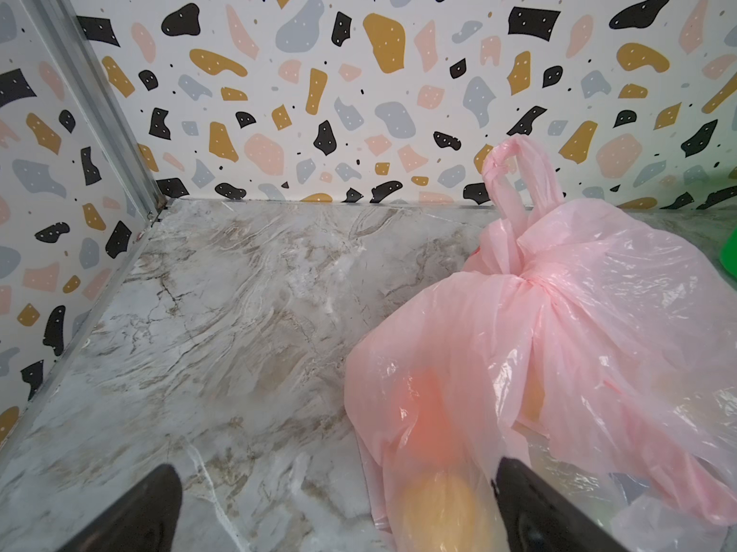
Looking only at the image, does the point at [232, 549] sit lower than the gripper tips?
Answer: yes
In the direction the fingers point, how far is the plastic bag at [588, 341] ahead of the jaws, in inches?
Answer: 2.8 in
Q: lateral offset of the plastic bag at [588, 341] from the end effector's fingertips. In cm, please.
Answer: right by 12.4 cm
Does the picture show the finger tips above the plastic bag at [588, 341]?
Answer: no
